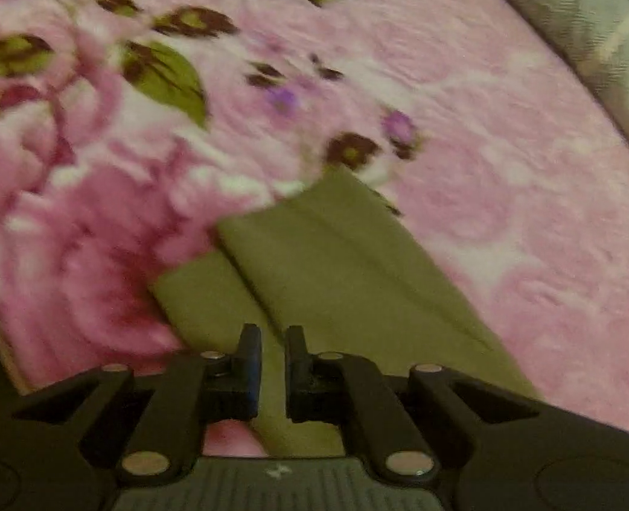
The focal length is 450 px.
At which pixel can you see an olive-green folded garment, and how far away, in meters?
(348,276), 0.243 meters

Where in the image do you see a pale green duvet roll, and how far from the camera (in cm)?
(619, 40), 51.5 cm

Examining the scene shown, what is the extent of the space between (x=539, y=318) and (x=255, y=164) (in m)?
0.233

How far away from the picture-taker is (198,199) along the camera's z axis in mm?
229

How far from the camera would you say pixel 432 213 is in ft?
0.984

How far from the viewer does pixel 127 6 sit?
0.868ft

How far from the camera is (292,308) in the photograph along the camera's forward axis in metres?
0.218

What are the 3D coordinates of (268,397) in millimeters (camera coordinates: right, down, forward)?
(-19, 61, 186)

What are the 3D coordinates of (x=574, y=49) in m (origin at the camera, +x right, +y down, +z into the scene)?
(0.402, -0.300, 0.544)

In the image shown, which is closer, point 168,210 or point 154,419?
point 154,419

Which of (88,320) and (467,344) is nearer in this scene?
(88,320)

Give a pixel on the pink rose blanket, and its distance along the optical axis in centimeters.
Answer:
(559, 215), 37.6 centimeters

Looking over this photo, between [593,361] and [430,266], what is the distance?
0.191 meters

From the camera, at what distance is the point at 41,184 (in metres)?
0.193

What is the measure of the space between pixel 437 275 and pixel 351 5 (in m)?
0.274

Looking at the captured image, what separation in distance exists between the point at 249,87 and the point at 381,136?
10.0 cm

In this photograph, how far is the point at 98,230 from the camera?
0.199 meters

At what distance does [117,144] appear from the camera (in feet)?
0.726

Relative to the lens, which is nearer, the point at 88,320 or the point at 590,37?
the point at 88,320

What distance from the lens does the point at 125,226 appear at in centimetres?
20.5
